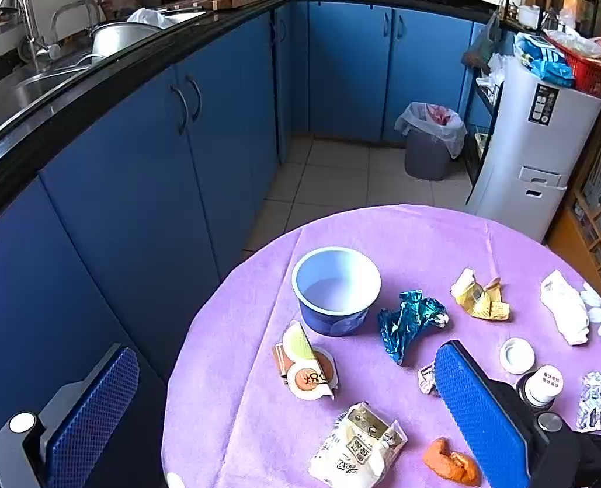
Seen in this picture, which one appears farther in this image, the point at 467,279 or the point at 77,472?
the point at 467,279

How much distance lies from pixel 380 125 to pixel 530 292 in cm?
144.1

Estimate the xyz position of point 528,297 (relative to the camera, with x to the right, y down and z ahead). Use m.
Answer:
(0.281, 0.064, 0.372)

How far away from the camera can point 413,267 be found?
412mm

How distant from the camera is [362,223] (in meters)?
0.467

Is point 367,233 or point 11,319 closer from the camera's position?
point 11,319

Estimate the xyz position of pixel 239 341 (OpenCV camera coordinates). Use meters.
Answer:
(-0.061, 0.097, 0.343)

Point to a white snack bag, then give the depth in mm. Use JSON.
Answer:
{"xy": [357, 452], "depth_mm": 247}

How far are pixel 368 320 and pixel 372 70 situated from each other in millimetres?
1436

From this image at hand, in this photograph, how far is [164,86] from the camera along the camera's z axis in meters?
0.548

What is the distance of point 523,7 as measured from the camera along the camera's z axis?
3.143 feet

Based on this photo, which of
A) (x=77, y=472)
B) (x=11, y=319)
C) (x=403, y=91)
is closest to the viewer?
(x=77, y=472)

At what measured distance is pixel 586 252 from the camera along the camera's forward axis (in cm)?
97.5

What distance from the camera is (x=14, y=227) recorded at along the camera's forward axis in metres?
0.280

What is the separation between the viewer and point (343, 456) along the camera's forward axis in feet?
0.793

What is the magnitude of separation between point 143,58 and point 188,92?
0.164 metres

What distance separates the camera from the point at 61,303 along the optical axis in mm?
366

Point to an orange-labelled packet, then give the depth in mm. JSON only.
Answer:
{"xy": [308, 370], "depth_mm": 283}

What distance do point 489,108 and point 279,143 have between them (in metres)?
0.882
